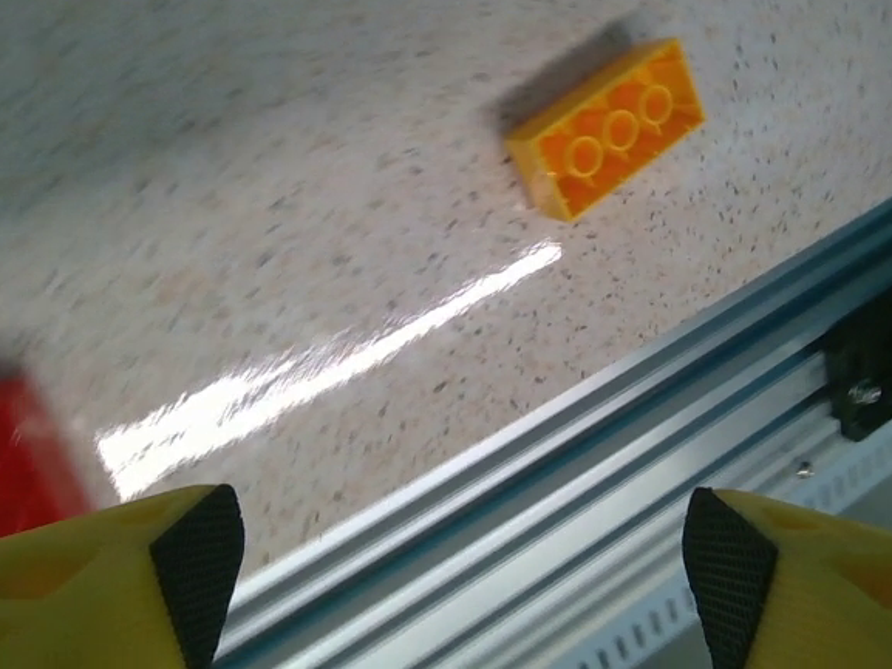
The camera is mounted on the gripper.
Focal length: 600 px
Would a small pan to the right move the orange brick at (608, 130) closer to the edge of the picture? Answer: No
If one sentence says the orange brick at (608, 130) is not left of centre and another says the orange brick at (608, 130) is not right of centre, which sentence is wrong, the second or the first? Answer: The second
